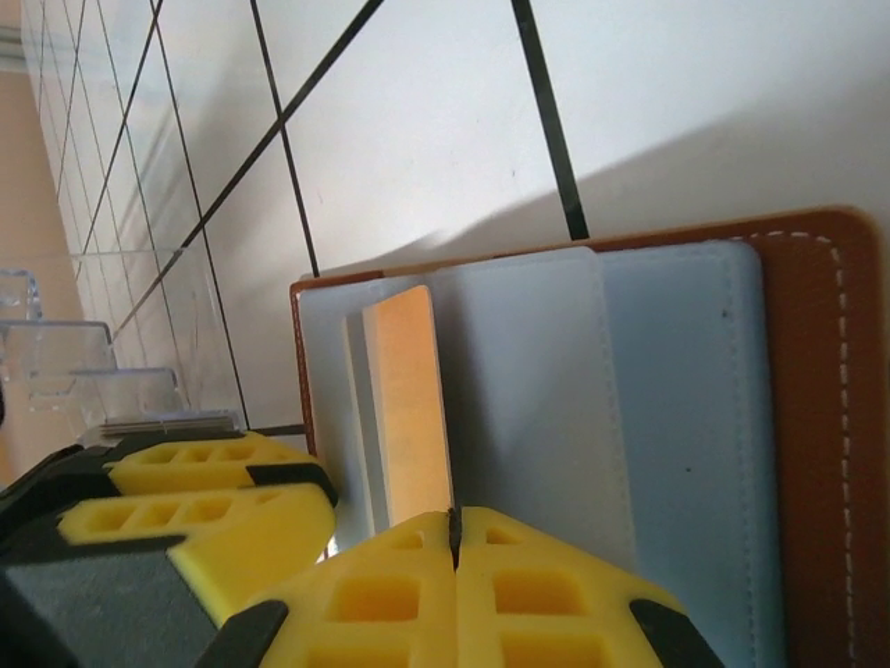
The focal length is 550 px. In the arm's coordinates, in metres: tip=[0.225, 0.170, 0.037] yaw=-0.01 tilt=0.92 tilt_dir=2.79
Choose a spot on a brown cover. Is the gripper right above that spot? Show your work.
Brown cover: at (821, 256)
Spot straight below the gripper: (532, 507)
Gap right in the picture ≈ 0.043 m
Gap up in the picture ≈ 0.048 m
Picture right, in the arm's axes = (cos(yaw), sin(yaw)) = (cos(-0.01), sin(-0.01)) = (1.000, -0.010)
Picture up, in the arm's axes = (-sin(yaw), cos(yaw)) = (0.010, 1.000)
Move = gap right × picture right + gap up × picture up = 0.043 × (1.000, -0.010) + 0.048 × (0.010, 1.000) = (0.043, 0.048) m
Target = tip + move = (0.225, 0.170) + (0.043, 0.048) = (0.268, 0.218) m
Length of the move = √(0.043² + 0.048²) = 0.064 m
Lined up (within 0.02 m)? 0.064 ≥ 0.02, so no
